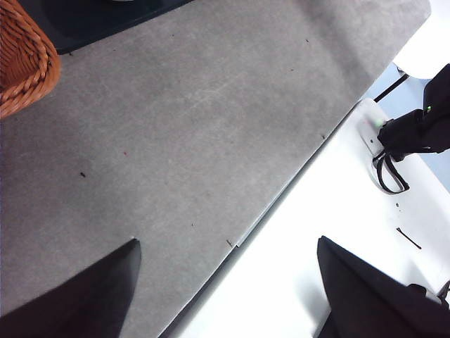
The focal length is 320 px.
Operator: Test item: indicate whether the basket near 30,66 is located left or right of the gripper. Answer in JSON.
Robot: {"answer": "left"}
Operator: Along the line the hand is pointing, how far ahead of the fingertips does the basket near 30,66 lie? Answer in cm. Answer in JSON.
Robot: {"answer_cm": 15.0}
